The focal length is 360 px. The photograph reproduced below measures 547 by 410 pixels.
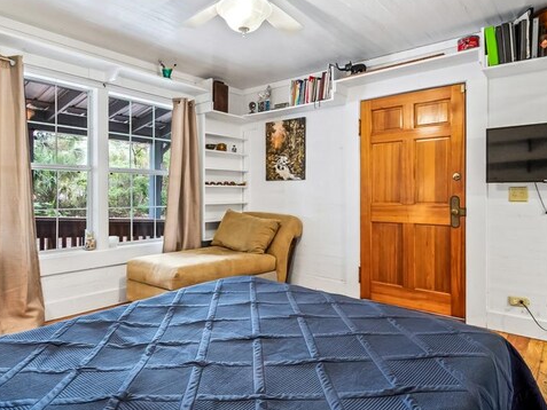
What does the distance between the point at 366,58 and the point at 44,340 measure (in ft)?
11.9

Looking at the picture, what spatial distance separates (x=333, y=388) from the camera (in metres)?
1.00

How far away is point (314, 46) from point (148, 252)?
2.76 m

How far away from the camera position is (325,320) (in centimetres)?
152

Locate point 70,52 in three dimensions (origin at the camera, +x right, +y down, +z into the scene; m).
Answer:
(-1.74, -1.32, 3.11)

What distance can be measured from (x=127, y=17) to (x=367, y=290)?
3333mm

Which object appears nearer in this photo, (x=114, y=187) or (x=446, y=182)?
(x=446, y=182)

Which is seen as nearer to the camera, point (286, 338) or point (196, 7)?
point (286, 338)

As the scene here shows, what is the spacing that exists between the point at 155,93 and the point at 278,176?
1713mm

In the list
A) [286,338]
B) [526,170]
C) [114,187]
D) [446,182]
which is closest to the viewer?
[286,338]

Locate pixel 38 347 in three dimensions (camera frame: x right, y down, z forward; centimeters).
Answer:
(-80, 48, 130)

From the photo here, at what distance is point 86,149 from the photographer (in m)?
3.65

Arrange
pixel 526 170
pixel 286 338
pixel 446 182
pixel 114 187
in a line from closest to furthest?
pixel 286 338
pixel 526 170
pixel 446 182
pixel 114 187

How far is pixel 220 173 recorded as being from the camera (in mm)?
4657

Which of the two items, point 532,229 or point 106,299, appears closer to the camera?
point 532,229

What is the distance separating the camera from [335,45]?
3.38 meters

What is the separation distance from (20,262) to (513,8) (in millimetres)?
4357

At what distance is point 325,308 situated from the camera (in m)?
1.66

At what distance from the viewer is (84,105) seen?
3.66 meters

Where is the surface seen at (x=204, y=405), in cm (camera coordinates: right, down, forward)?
(-17, 50, 93)

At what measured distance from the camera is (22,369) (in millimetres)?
1144

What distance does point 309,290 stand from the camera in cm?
199

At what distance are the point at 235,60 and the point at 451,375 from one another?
11.6 feet
